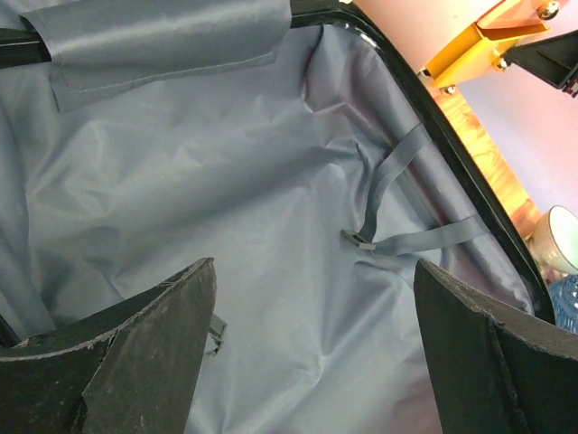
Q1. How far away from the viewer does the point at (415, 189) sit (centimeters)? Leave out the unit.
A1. 43.5

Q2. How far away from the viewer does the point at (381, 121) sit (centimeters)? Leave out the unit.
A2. 43.6

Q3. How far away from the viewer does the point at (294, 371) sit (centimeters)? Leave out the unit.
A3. 31.9

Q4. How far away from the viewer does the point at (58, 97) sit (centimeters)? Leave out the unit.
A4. 26.4

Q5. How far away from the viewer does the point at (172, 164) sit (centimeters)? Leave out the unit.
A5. 35.6

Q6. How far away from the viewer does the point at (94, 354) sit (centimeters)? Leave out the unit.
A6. 6.9

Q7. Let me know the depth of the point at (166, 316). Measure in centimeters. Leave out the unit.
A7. 10.1

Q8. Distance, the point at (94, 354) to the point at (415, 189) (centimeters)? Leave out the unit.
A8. 41.1

